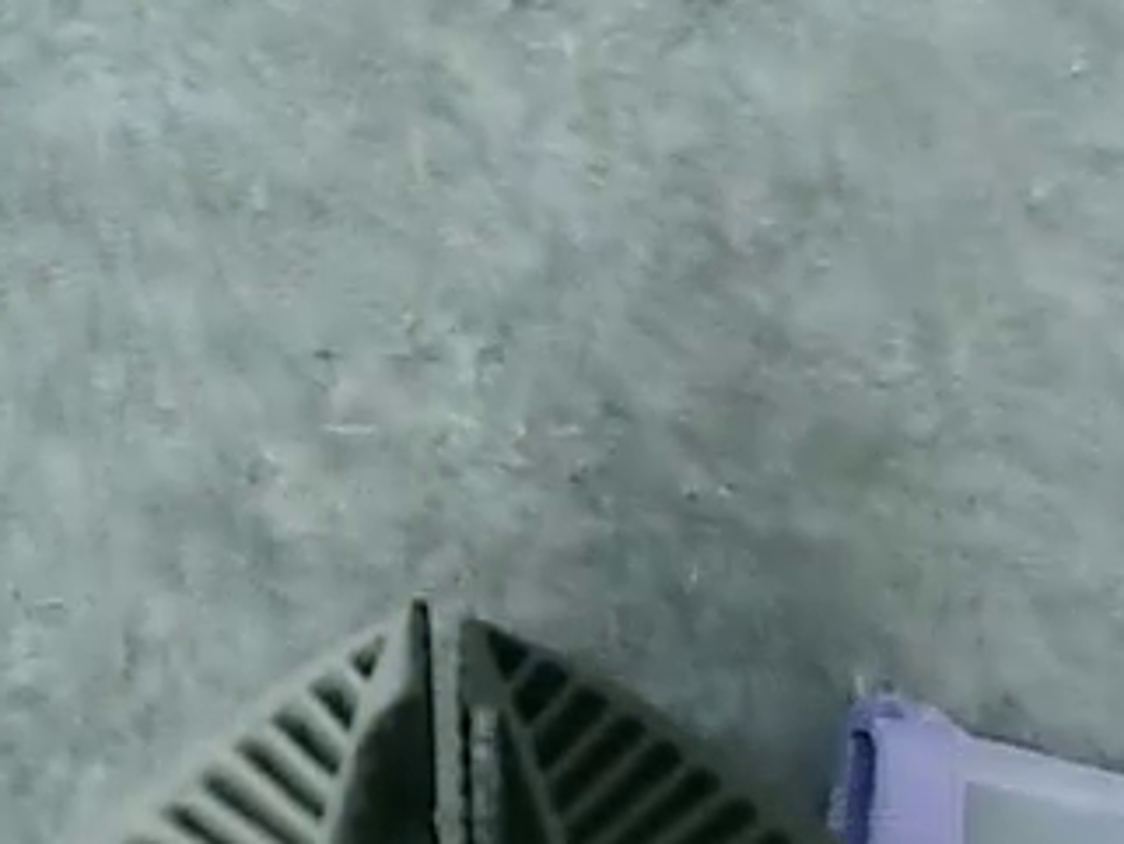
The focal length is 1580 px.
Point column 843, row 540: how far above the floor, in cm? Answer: 0.0 centimeters.
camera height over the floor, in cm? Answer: 20.5 centimeters.
